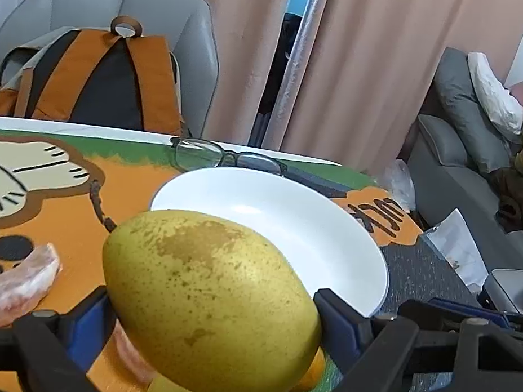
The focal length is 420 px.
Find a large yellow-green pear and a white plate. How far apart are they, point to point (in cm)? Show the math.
Large yellow-green pear: pixel (209, 304), depth: about 11.3 cm
White plate: pixel (333, 236), depth: about 38.8 cm
Gap across the image: about 11.4 cm
Depth gap = 38.8 - 11.3 = 27.5 cm
Straight-line distance = sqrt(gap across the image^2 + depth gap^2) = sqrt(11.4^2 + 27.5^2) = 29.8 cm
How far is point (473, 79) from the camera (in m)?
1.840
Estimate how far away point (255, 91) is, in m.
1.703
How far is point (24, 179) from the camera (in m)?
0.379
